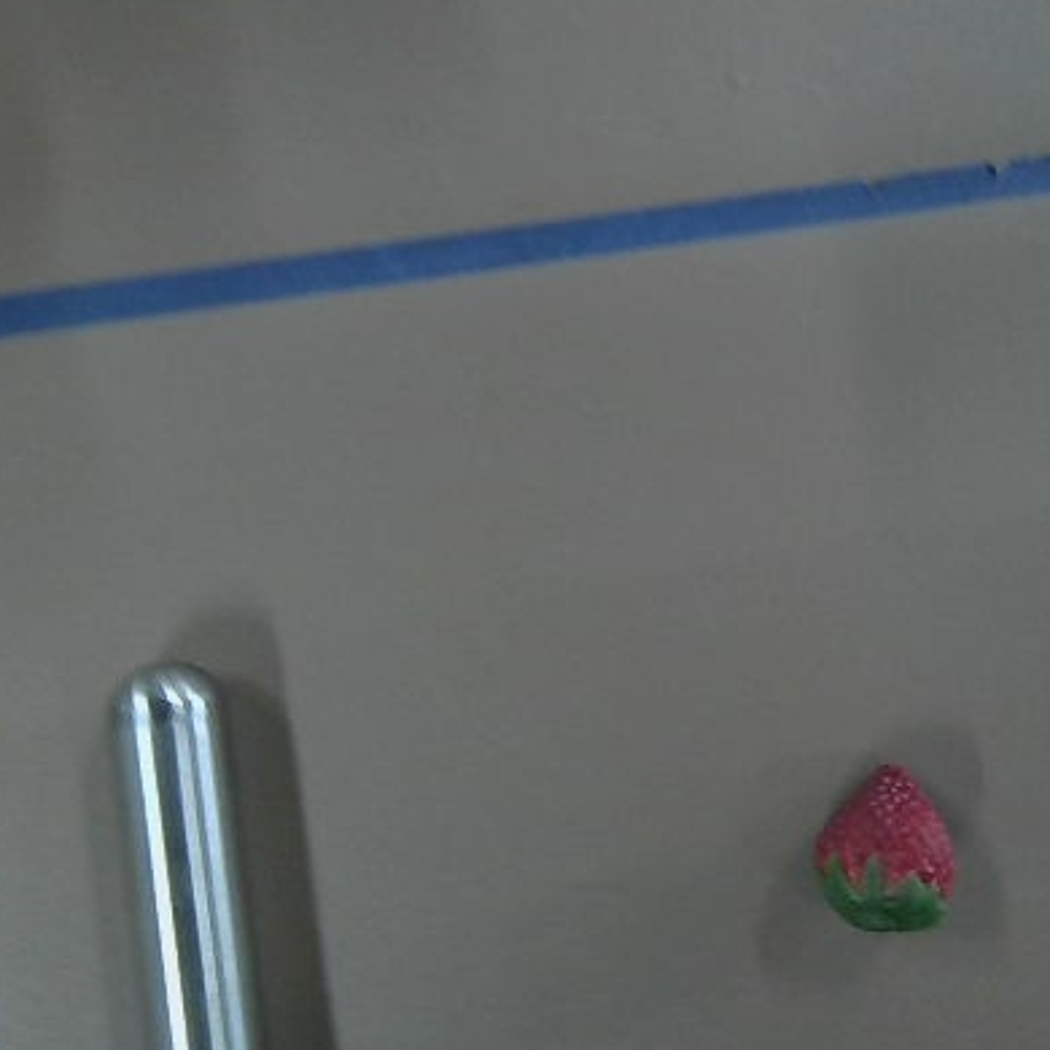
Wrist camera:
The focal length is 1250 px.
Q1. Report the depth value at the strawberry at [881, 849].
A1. Approximately 273 mm

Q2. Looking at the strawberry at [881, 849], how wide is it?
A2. Approximately 31 mm

